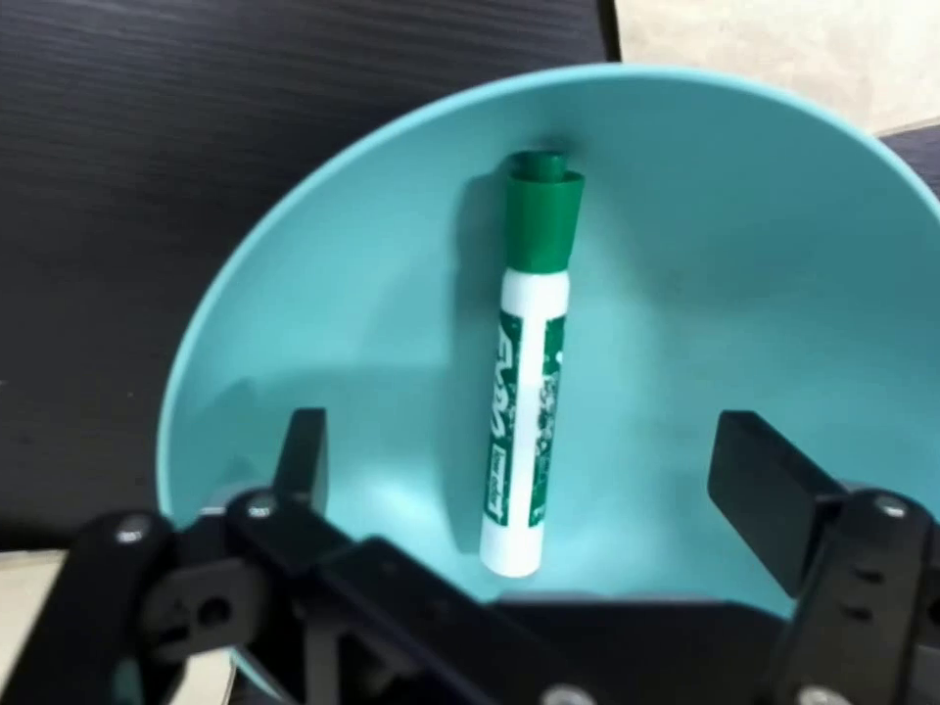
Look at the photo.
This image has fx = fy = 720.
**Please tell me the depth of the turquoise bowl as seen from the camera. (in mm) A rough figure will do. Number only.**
183

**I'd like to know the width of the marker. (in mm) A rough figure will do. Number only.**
16

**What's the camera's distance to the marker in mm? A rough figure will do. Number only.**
158

